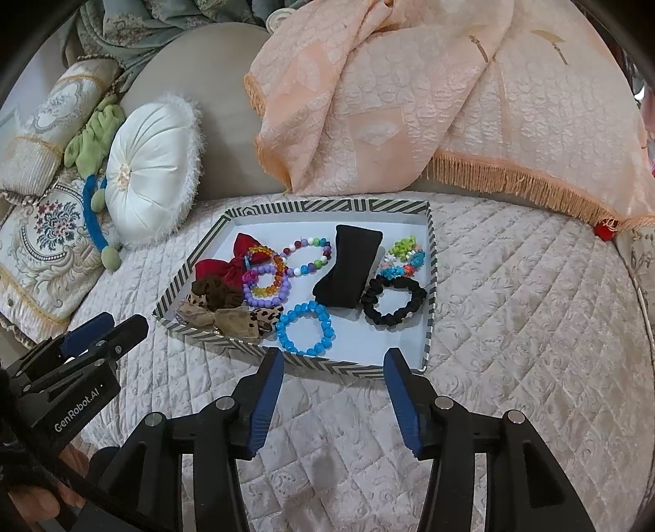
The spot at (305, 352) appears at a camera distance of 23.5 cm.
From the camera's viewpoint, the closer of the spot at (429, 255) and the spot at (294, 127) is the spot at (429, 255).
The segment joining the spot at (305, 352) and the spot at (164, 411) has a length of 18.2 cm.
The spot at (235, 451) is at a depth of 6.2 cm.
